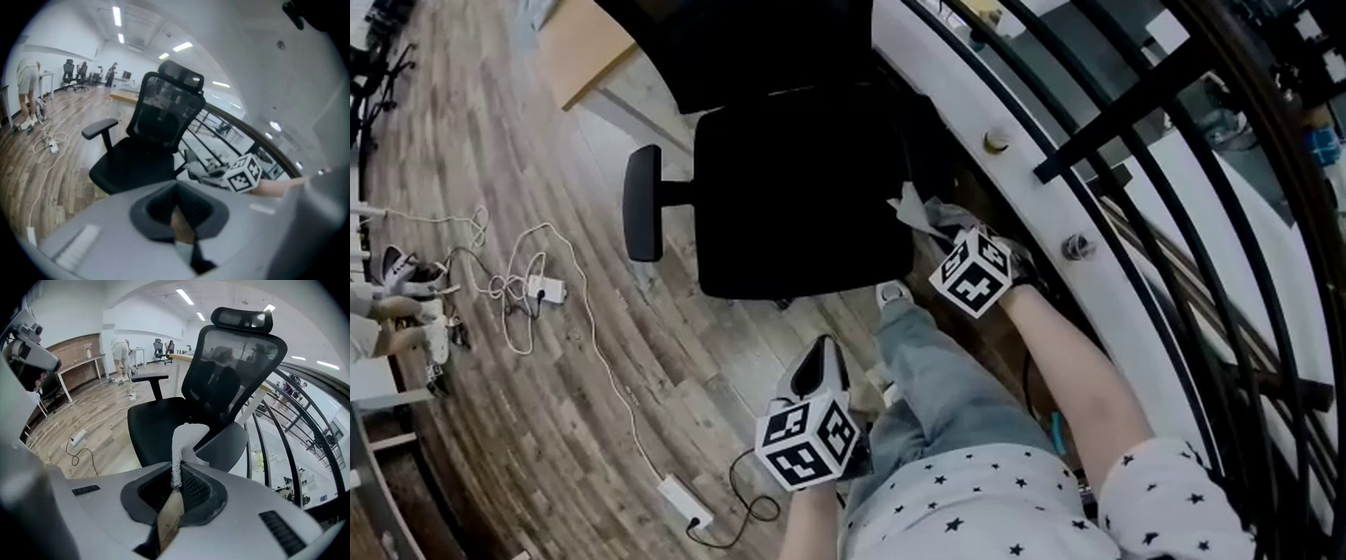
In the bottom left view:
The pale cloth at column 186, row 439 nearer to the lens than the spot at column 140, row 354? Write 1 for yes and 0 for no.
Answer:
1
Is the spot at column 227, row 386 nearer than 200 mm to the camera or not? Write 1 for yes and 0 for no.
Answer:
0
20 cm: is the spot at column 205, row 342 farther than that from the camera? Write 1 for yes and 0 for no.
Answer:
1
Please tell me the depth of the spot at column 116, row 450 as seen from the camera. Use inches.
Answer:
29.8 in
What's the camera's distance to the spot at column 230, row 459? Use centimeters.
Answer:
17.0 cm
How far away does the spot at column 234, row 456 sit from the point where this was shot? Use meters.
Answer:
0.175 m
